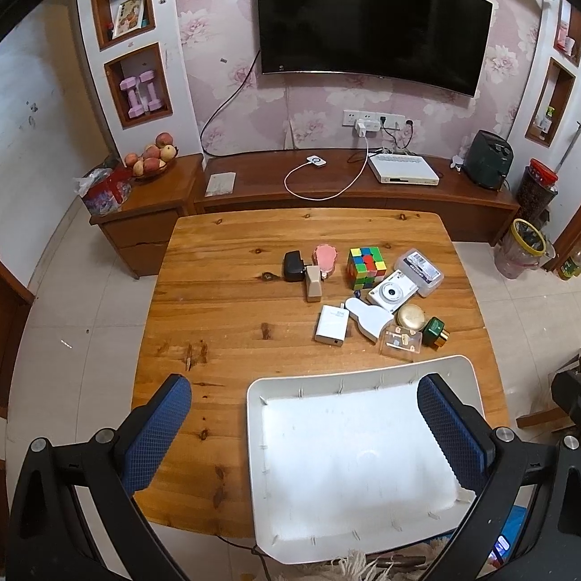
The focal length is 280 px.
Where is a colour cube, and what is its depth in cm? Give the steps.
Position in the image: (366, 268)
Opposite edges: (364, 247), (368, 288)
Apparent size = √((368 - 364)² + (288 - 247)²) = 41 px
Real size ≈ 7.1 cm
Distance = focal length × real size / apparent size = 280 × 7.1 / 41 = 48.5 cm
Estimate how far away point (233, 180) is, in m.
1.139
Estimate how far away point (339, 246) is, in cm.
54.1
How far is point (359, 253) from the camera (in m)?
0.465
